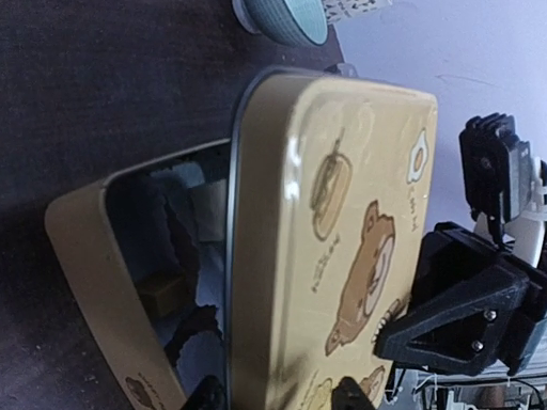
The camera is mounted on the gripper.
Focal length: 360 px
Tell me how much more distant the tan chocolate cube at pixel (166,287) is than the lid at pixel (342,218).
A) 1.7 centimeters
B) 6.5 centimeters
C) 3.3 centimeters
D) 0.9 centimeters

B) 6.5 centimeters

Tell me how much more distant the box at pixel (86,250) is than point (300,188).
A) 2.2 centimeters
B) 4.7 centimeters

B) 4.7 centimeters

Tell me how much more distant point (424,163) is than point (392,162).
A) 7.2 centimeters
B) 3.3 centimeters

B) 3.3 centimeters

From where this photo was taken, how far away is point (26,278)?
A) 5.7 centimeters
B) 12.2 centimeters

B) 12.2 centimeters

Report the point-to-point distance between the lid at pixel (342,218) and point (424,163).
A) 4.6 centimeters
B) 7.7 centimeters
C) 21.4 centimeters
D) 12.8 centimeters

B) 7.7 centimeters

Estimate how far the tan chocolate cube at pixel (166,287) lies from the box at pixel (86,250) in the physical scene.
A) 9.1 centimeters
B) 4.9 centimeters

B) 4.9 centimeters

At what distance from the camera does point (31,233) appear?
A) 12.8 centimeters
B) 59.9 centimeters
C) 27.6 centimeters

A) 12.8 centimeters

